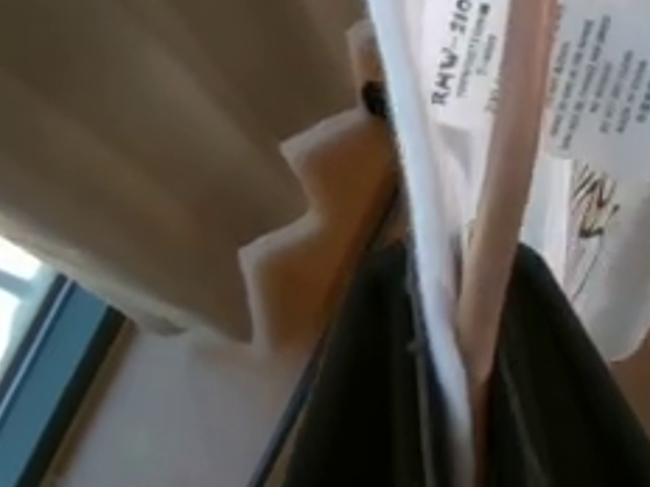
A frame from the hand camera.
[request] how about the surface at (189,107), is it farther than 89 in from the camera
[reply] No.
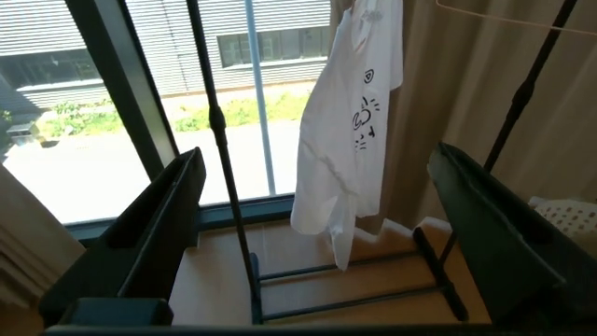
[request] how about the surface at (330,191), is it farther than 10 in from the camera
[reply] Yes.
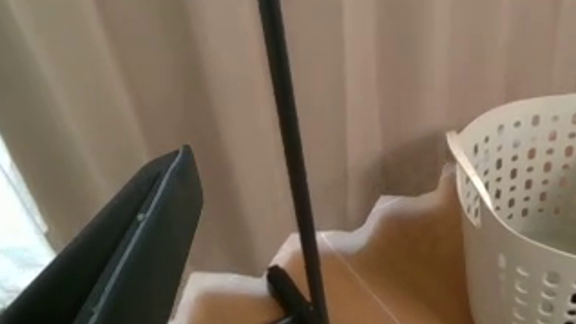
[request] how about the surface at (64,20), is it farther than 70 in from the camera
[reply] No.
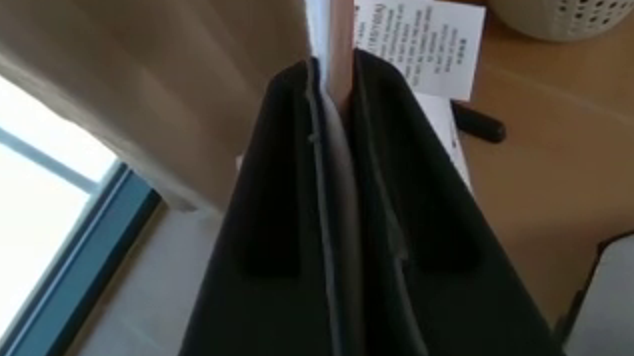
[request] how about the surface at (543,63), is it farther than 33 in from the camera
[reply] Yes.
